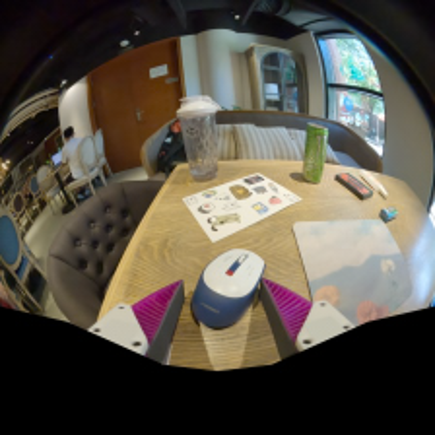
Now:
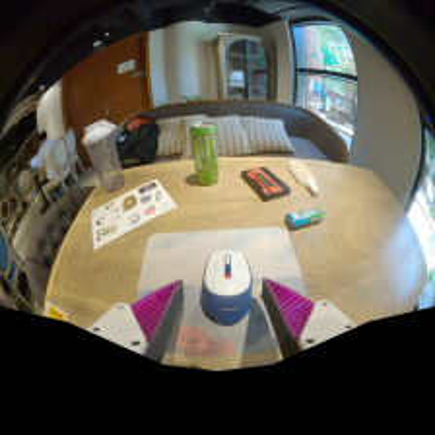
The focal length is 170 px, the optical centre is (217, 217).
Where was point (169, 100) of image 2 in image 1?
hidden
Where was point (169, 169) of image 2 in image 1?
[266, 166]
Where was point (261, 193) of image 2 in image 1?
[358, 193]
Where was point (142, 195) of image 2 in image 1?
[253, 185]
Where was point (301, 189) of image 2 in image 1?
[376, 193]
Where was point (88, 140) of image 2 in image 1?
[188, 113]
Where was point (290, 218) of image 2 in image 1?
[385, 213]
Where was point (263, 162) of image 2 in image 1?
[341, 169]
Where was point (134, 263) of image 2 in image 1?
[289, 253]
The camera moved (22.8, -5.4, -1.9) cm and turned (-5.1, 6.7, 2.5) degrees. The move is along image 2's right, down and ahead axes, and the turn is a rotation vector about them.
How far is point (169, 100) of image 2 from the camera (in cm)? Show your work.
Match in image 1: hidden, so can't triangulate
Estimated depth ≈ 225.9 cm
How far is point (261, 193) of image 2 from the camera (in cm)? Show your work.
Match in image 1: (358, 193)
Lens distortion: too large to triangulate
Estimated depth ≈ 38.0 cm
